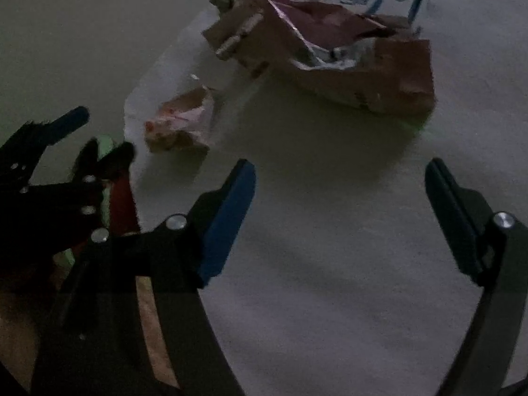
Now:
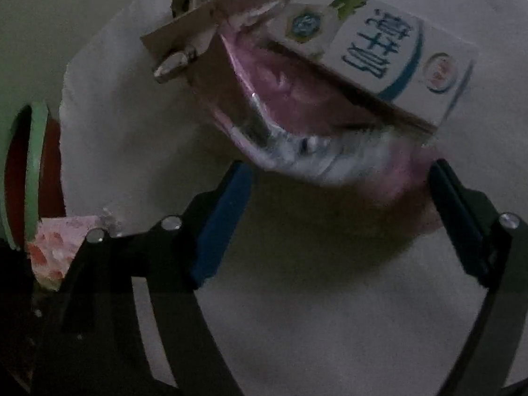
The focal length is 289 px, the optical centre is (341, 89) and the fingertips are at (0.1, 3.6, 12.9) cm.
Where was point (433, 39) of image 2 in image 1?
out of view
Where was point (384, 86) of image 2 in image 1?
[368, 7]
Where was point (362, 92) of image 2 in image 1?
[358, 14]
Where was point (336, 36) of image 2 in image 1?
out of view
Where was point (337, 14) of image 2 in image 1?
out of view
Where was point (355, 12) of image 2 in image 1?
out of view
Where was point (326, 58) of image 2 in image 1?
[331, 3]
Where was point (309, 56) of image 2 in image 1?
[323, 2]
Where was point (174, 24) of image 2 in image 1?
[226, 17]
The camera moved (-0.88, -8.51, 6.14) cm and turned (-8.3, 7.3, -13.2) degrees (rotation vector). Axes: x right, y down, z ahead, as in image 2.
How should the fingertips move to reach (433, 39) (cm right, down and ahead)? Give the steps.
Match in image 1: out of view, so can't triangulate
Depth by eye ≈ 14.2 cm
Right of the camera ≈ 4.7 cm
Down from the camera ≈ -2.6 cm
Offset = (right, down, depth) − fingertips = (4.7, -2.6, 14.2) − (0.1, 3.6, 12.9) = (4.6, -6.2, 1.3) cm
Between the fingers? no
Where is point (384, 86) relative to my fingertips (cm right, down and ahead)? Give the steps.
Match in image 1: (368, 7)
Lens distortion: small
Without the rotation = (368, 7) rotated by (8.3, -7.3, 13.2) degrees = (356, -35)
Parallax in y = -35 − 86 = -121 px
Pixels from centre = -35 − 89 = -124 px
Depth = (focal length × move down − pixels from centre × move ahead) / parallax = (289 × (-8.51) − (-124) × 6.14) / (-121) = (-2459.39 − (-761.36)) / (-121) = -1698.03 / (-121) = 14.0 cm
Right of the camera = (x − centre x) × depth / focal length = (384 − 341) × 14.0 / 289 = 2.1 cm
Down from the camera = (y − centre y) × depth / focal length = (86 − 89) × 14.0 / 289 = -0.1 cm
Offset = (right, down, depth) − fingertips = (2.1, -0.1, 14.0) − (0.1, 3.6, 12.9) = (2.0, -3.7, 1.1) cm
Between the fingers? no
